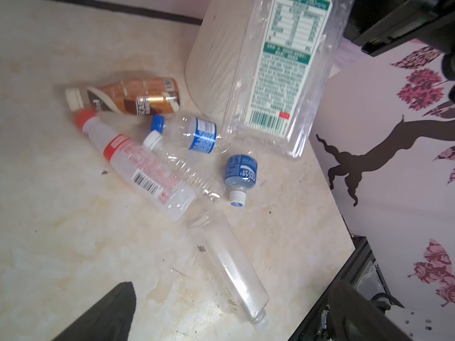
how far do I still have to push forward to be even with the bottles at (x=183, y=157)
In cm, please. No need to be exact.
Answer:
32 cm.
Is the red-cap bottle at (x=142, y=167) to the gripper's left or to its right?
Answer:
Left.
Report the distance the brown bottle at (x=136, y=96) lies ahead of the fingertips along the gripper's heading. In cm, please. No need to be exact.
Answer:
29 cm.
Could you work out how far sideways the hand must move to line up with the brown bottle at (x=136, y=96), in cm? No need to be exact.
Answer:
Left by 15 cm.
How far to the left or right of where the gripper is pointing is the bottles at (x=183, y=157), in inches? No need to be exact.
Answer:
Left by 3 in.
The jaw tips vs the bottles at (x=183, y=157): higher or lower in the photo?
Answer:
Lower.
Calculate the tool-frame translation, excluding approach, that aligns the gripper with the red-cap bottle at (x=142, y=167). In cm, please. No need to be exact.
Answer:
Left by 13 cm, then down by 4 cm.
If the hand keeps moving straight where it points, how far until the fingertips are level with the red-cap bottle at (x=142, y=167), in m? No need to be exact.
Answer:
0.22 m.
